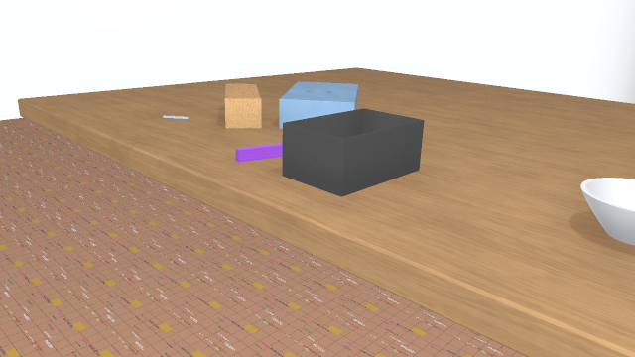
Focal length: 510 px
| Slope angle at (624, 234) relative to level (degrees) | 51 degrees |
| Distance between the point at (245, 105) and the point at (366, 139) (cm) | 26.6 cm |
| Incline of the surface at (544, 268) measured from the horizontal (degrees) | 0 degrees |
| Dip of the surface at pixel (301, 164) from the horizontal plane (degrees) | 90 degrees |
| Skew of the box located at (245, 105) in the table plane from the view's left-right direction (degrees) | 81 degrees |
